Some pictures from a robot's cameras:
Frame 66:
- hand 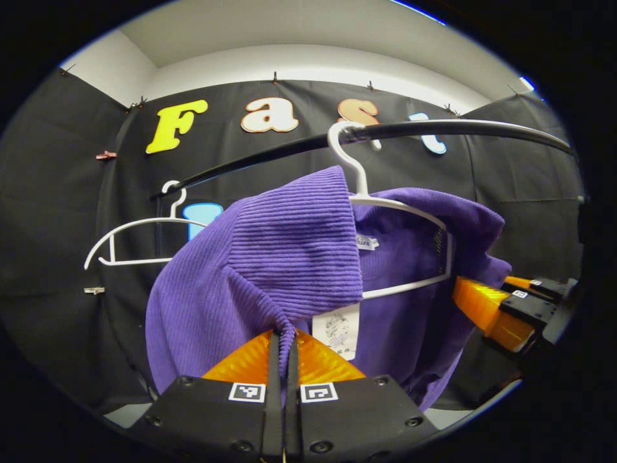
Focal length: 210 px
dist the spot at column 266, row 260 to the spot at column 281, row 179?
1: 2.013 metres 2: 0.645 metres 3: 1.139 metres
2

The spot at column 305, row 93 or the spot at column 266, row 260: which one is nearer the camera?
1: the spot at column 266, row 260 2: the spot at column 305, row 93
1

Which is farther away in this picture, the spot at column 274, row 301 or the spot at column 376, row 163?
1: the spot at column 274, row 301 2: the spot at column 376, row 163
2

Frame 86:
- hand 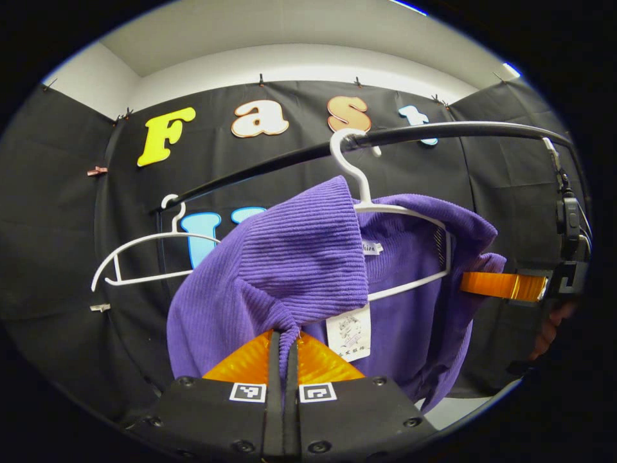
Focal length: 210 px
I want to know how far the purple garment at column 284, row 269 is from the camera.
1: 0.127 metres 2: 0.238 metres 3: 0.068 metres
1

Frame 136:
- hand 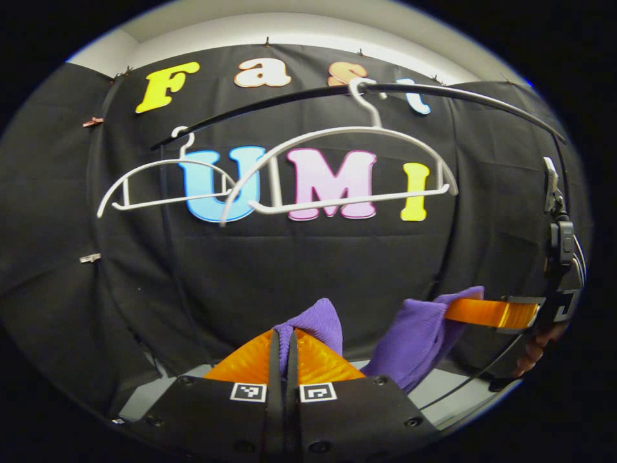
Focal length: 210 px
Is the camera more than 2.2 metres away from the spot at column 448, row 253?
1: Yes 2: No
2

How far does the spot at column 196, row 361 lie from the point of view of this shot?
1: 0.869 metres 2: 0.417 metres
1

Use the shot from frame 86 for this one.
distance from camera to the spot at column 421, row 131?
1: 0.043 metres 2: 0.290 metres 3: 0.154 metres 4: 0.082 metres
3

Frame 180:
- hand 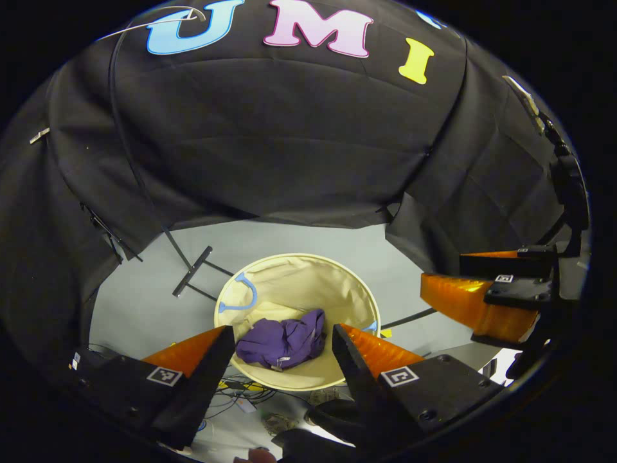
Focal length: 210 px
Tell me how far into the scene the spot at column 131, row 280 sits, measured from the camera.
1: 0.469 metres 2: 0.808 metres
2

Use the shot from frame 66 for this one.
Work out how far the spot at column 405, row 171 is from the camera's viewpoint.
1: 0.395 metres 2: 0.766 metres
2

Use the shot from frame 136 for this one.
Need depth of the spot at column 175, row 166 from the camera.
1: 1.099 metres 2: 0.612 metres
2

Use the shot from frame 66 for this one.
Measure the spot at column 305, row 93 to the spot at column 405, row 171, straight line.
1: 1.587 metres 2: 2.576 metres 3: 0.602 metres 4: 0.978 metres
3

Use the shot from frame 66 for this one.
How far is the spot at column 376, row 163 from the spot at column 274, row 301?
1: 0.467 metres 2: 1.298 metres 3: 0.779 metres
3

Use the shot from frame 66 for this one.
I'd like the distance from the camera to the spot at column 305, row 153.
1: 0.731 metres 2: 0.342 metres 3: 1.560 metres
1

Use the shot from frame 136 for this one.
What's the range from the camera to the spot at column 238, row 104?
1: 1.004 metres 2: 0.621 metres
2

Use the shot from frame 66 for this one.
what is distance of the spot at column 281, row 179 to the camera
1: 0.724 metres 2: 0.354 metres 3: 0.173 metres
1

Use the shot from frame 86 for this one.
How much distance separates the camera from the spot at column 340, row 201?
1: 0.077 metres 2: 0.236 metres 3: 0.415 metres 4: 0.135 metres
4

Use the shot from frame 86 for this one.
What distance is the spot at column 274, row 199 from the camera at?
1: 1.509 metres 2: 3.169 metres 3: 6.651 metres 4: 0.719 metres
4

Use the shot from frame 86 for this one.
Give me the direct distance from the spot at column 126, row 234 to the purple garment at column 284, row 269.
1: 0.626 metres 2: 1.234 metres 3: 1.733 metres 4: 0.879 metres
4

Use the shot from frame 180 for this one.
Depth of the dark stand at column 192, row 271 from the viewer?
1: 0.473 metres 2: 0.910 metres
2

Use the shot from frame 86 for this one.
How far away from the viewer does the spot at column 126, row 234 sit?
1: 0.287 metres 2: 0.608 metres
2

